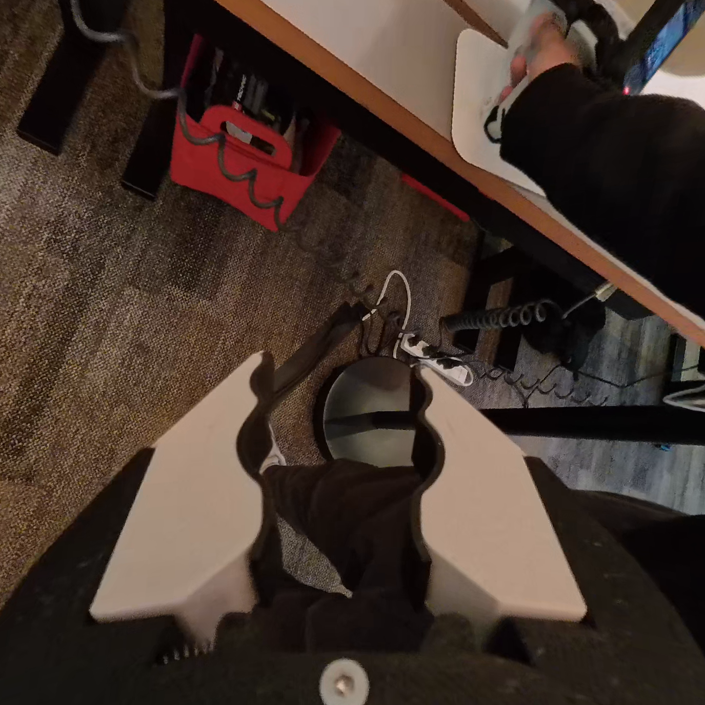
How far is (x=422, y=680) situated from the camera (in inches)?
1.80

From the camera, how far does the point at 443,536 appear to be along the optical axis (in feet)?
0.23

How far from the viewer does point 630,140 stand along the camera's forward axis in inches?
13.22

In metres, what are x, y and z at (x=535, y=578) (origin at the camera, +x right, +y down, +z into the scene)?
(0.030, 0.037, 0.062)

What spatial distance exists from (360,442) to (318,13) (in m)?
0.90

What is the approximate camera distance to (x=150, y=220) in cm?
107.2

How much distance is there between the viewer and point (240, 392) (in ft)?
0.37

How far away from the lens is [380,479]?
527mm

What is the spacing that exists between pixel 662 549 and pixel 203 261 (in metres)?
1.10

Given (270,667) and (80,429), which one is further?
(80,429)

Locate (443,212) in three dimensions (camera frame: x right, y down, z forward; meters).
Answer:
(0.312, -0.456, 1.495)

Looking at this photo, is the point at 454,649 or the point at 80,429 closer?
the point at 454,649

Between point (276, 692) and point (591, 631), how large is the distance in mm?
45

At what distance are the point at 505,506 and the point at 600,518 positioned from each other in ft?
0.88

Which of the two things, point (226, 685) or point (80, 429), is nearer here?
point (226, 685)

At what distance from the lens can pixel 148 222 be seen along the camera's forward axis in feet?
3.50

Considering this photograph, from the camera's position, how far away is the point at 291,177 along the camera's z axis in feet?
3.15

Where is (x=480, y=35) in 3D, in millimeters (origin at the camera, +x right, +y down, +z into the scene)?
(158, -384, 573)

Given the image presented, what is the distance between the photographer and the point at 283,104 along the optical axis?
3.635ft

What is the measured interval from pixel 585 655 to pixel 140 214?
1207 millimetres

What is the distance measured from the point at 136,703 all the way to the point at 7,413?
3.595 feet
